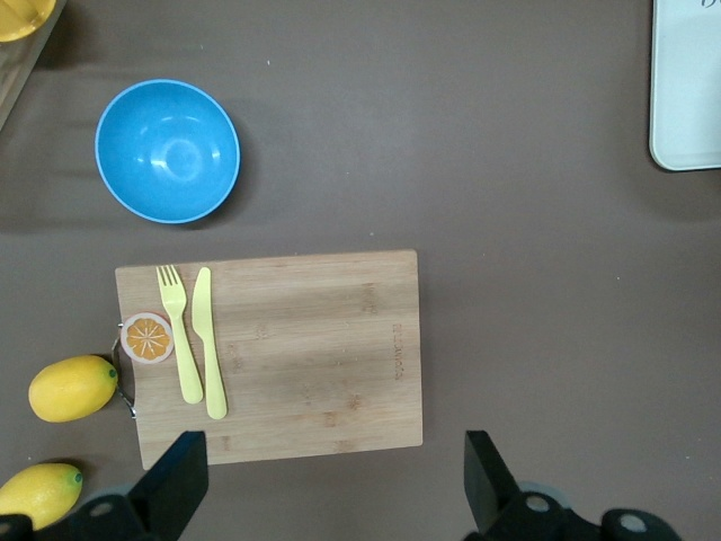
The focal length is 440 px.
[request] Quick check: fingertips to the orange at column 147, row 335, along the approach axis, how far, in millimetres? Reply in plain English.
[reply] Measured along the approach axis, the fingertips are short of the orange at column 147, row 335 by 308mm.
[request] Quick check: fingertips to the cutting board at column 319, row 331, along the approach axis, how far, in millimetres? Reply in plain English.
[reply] Measured along the approach axis, the fingertips are short of the cutting board at column 319, row 331 by 329mm.
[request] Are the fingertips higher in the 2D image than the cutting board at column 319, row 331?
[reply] No.
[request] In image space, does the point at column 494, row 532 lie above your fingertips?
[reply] No.
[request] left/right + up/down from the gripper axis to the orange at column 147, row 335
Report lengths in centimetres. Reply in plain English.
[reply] The in-plane displacement from the gripper axis to the orange at column 147, row 335 amounts to 22.7cm left and 3.0cm down.
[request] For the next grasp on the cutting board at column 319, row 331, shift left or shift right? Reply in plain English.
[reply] Relative to my fingers, the cutting board at column 319, row 331 is on my left.
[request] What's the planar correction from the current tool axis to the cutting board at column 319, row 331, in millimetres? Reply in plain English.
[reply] The alignment correction needed for the cutting board at column 319, row 331 in the gripper's own frame is 41mm left and 31mm down.
